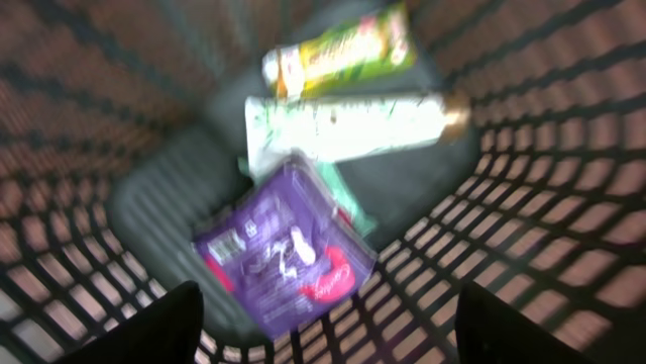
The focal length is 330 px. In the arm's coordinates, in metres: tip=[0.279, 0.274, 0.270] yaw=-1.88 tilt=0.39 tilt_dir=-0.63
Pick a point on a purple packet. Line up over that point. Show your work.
Purple packet: at (284, 252)
Going straight down, the gripper lands at: (295, 207)
Gap right in the image: about -0.009 m
Gap up in the image: about -0.038 m
Image right, in the arm's axes = (cos(yaw), sin(yaw)) = (cos(-1.88), sin(-1.88)) = (-0.304, -0.953)
Image up, in the arm's axes = (-sin(yaw), cos(yaw)) = (0.953, -0.304)
Move = gap right * image right + gap up * image up = -0.009 * (-0.304, -0.953) + (-0.038) * (0.953, -0.304) = (-0.033, 0.020) m
New position = tip + move = (0.279, 0.274) + (-0.033, 0.020) = (0.246, 0.294) m
Length of the move = sqrt((-0.033)^2 + 0.020^2) = 0.039 m
Lined up already (within 0.02 m)? 0.039 >= 0.02, so no
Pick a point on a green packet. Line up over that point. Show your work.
Green packet: at (364, 50)
Going straight down, the gripper lands at: (295, 207)
Gap right in the image: about 0.064 m
Gap up in the image: about 0.138 m
Image right, in the arm's axes = (cos(yaw), sin(yaw)) = (cos(-1.88), sin(-1.88)) = (-0.304, -0.953)
Image up, in the arm's axes = (-sin(yaw), cos(yaw)) = (0.953, -0.304)
Move = gap right * image right + gap up * image up = 0.064 * (-0.304, -0.953) + 0.138 * (0.953, -0.304) = (0.112, -0.103) m
New position = tip + move = (0.279, 0.274) + (0.112, -0.103) = (0.391, 0.171) m
Length of the move = sqrt(0.112^2 + (-0.103)^2) = 0.152 m
Lined up already (within 0.02 m)? 0.152 >= 0.02, so no
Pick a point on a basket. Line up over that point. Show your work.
Basket: at (119, 66)
Going straight down, the gripper lands at: (295, 207)
Gap right in the image: about -0.102 m
Gap up in the image: about 0.091 m
Image right, in the arm's axes = (cos(yaw), sin(yaw)) = (cos(-1.88), sin(-1.88)) = (-0.304, -0.953)
Image up, in the arm's axes = (-sin(yaw), cos(yaw)) = (0.953, -0.304)
Move = gap right * image right + gap up * image up = -0.102 * (-0.304, -0.953) + 0.091 * (0.953, -0.304) = (0.118, 0.070) m
New position = tip + move = (0.279, 0.274) + (0.118, 0.070) = (0.397, 0.344) m
Length of the move = sqrt(0.118^2 + 0.070^2) = 0.137 m
Lined up already (within 0.02 m)? 0.137 >= 0.02, so no
